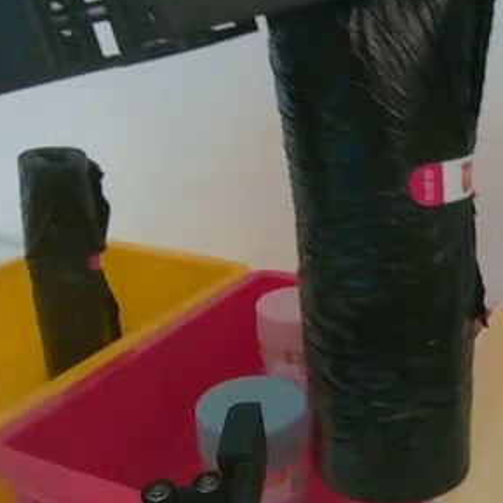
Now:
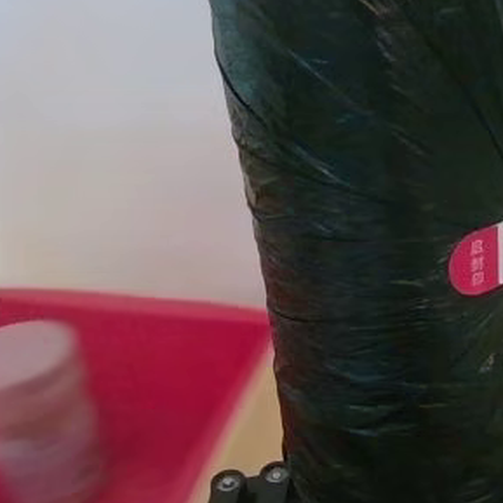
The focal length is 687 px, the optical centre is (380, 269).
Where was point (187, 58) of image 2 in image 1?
hidden
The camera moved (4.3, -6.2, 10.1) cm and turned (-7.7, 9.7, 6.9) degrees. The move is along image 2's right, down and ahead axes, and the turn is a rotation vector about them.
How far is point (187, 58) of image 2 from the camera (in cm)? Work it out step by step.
In image 1: hidden, so can't triangulate
Depth ~ 38.6 cm
